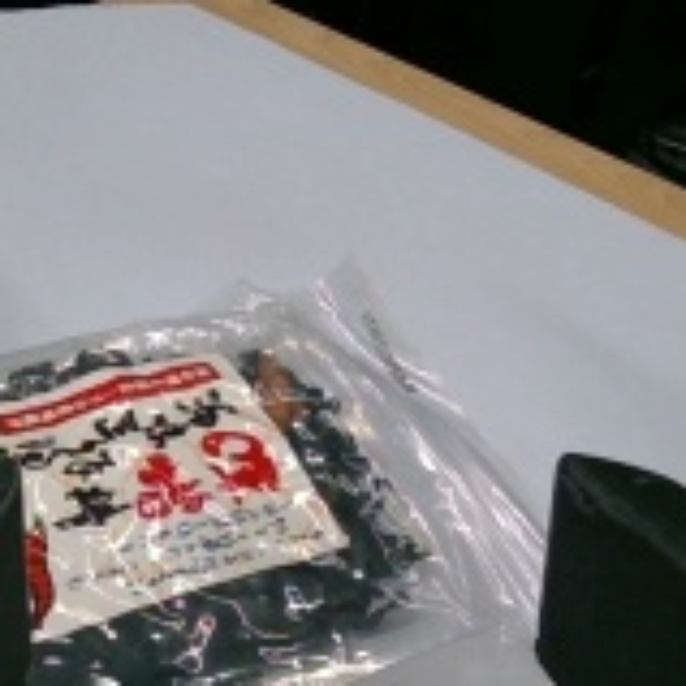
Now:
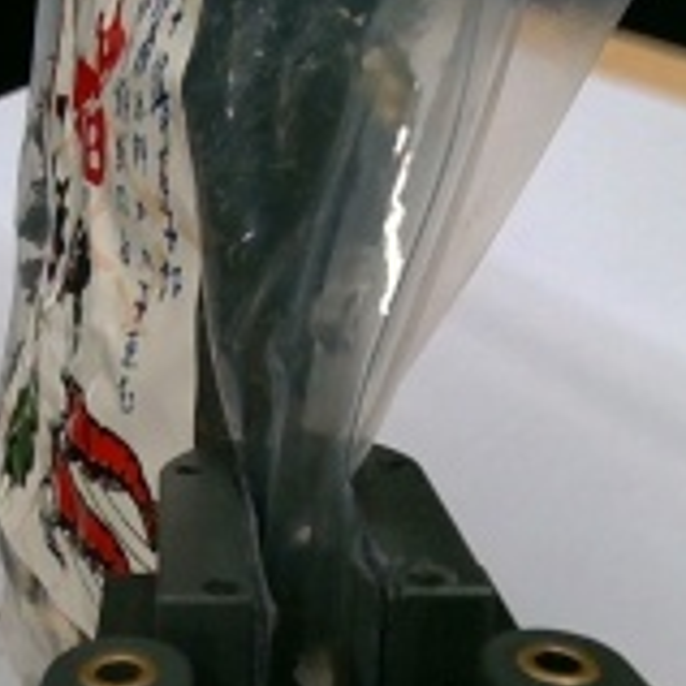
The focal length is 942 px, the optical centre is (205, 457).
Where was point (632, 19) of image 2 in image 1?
[498, 78]
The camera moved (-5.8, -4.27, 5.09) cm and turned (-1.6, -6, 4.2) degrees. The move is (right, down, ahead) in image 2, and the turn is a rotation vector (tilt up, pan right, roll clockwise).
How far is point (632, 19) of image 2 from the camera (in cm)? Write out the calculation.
In image 1: (498, 78)
Lens distortion: small
With the camera's turn undone = (498, 78) rotated by (1.6, 6, -4.2) degrees = (583, 7)
Disparity in x = 583 - 632 = -49 px
Pixels from centre = 583 - 205 = 378 px
Depth = (focal length × move right - pixels from centre × move ahead) / disparity = (942 × (-5.8) - 378 × 5.09) / (-49) = (-5463.6 - 1924.02) / (-49) = -7387.62 / (-49) = 150.8 cm
